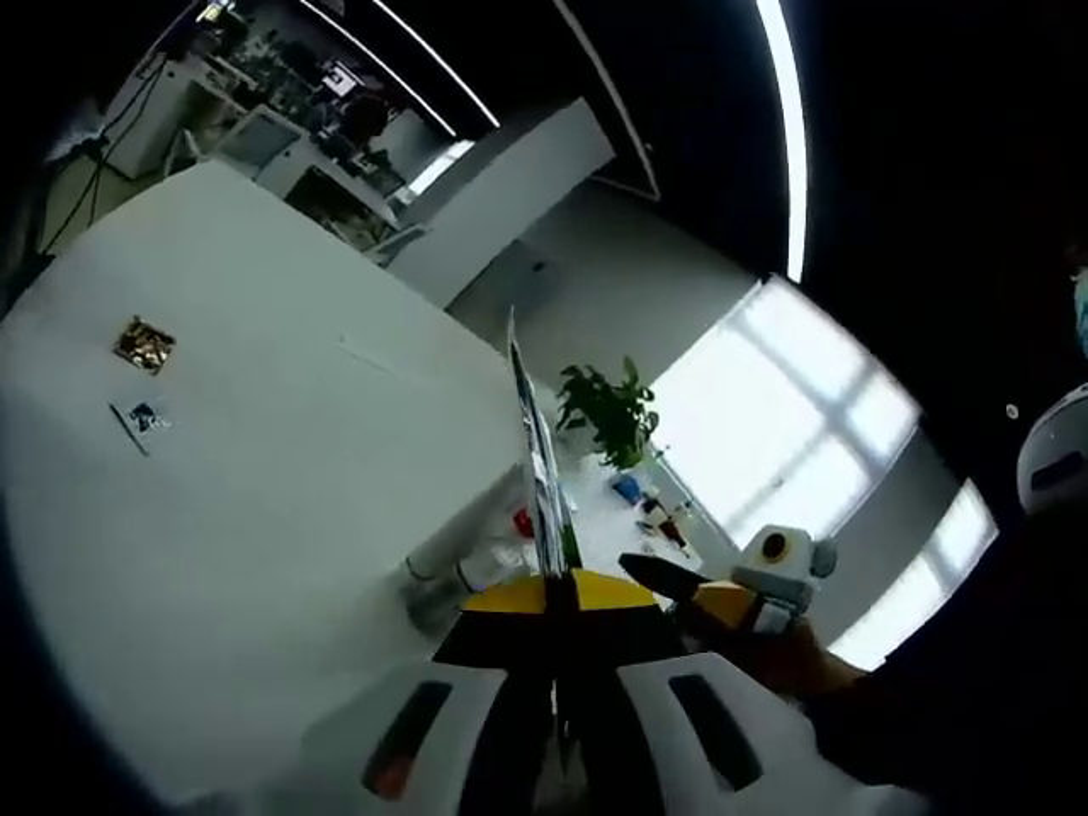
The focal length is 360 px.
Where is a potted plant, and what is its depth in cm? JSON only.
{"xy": [599, 407], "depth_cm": 111.9}
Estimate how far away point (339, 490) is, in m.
0.313
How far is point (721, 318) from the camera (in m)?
2.626
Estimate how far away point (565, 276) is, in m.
3.399
